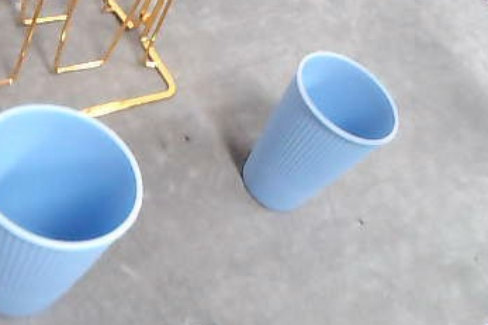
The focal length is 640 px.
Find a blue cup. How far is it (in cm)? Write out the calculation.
Pixel: (56, 183)
Endpoints: (54, 107), (54, 300)
Size in the image = 300 - 107 = 193 px
Actual size ~ 10.6 cm
Depth = focal length * actual size / size in the image = 640 * 10.6 / 193 = 35.2 cm
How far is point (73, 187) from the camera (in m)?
0.358
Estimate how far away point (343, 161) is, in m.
0.445
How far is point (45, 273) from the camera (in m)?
0.318
